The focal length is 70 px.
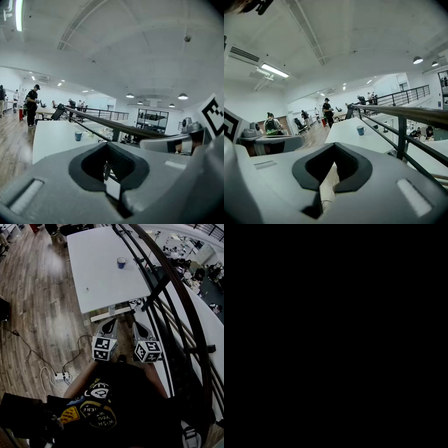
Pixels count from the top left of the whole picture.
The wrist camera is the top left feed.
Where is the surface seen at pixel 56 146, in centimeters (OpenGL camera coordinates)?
(-41.9, -26.7, -36.9)

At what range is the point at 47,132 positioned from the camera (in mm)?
480

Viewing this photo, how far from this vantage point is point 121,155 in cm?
7.3

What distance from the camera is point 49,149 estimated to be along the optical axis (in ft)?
1.001

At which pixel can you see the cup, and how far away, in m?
(78, 136), 0.554 m

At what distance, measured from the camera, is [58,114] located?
3.982 feet

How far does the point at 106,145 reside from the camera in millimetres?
95

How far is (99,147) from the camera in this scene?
8.4cm

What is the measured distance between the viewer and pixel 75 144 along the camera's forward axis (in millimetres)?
480

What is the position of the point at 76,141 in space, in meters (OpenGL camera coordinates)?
(-0.320, -0.275, -0.528)

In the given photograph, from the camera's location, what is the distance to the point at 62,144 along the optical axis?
16.44 inches
